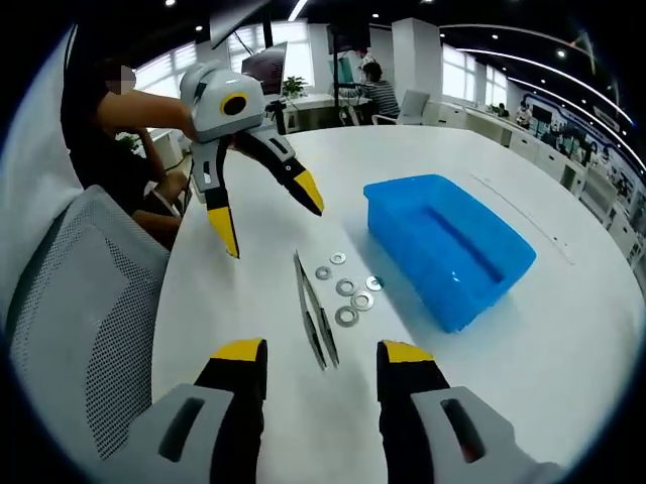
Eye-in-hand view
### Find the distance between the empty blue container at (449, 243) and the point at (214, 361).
I'd say 9.9 inches.

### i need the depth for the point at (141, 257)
It's roughly 7.9 inches from the lens.

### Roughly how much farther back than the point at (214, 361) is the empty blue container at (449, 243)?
Around 5.7 inches, I think.

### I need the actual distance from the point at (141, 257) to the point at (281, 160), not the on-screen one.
roughly 8.6 inches

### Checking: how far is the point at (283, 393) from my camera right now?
The point at (283, 393) sits about 4.9 inches away.

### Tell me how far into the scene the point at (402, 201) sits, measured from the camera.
About 9.7 inches from the camera.

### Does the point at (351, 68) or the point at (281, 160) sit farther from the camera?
That's the point at (351, 68).

